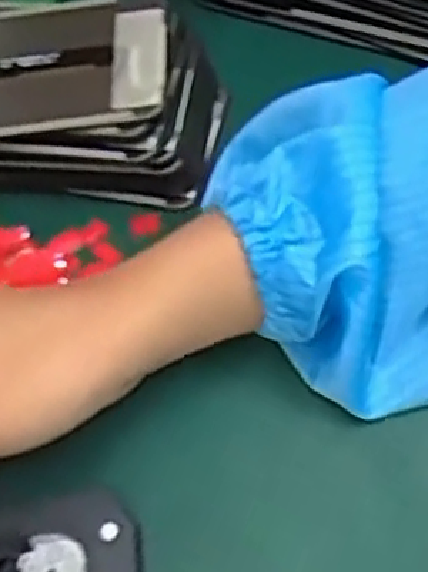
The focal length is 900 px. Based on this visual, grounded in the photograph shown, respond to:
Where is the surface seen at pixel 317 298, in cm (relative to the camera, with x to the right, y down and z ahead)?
(3.6, 0.4, 31.1)

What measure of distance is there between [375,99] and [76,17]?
0.158 m

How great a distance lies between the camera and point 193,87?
41.3 centimetres

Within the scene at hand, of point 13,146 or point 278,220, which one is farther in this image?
point 13,146

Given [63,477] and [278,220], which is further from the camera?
[63,477]

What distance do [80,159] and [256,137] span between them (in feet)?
0.290

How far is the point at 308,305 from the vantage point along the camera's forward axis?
0.315 m

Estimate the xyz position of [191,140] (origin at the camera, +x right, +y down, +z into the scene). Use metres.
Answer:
(-0.010, -0.067, 0.412)

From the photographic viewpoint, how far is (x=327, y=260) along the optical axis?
0.305 metres

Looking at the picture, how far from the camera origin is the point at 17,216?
0.424 metres

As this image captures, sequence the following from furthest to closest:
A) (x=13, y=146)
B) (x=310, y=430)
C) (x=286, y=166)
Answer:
(x=13, y=146)
(x=310, y=430)
(x=286, y=166)

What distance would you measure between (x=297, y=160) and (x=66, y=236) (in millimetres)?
137

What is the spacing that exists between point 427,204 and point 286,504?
0.124 metres

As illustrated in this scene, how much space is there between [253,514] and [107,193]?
16.2cm

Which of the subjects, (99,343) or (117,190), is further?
(117,190)

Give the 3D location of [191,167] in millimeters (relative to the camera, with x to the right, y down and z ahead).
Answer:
(-10, -55, 414)

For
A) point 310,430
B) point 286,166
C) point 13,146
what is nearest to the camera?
point 286,166

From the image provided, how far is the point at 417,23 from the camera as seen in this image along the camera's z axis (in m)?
0.420

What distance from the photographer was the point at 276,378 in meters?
0.358

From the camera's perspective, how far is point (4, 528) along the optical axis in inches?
13.95

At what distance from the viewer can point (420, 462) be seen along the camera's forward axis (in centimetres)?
34.7

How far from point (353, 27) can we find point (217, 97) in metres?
0.077

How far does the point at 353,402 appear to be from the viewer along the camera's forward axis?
0.352 m
